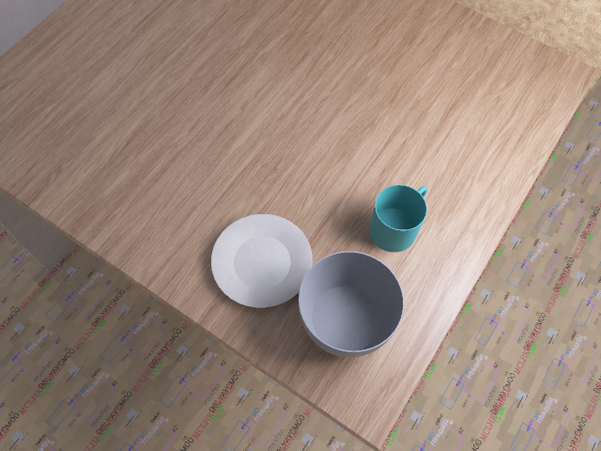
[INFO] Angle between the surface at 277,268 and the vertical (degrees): 90 degrees
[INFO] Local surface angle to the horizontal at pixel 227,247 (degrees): 21 degrees
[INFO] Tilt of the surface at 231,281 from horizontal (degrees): 21 degrees
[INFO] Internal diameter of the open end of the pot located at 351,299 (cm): 17.2 centimeters
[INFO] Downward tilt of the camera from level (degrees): 64 degrees
